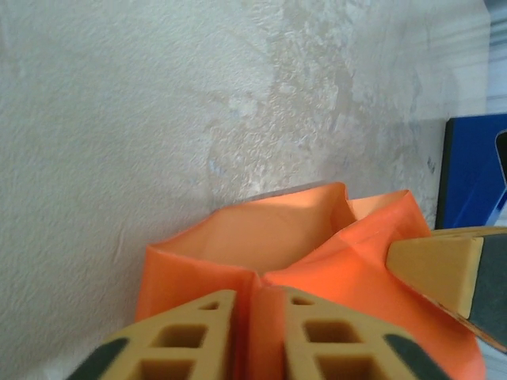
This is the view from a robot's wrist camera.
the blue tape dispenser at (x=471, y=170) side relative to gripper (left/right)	right
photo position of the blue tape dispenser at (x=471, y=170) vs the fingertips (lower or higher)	higher
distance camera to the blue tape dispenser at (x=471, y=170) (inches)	13.3
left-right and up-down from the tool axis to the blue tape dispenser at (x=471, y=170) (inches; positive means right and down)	[9.5, 2.3]
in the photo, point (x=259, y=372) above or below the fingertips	below
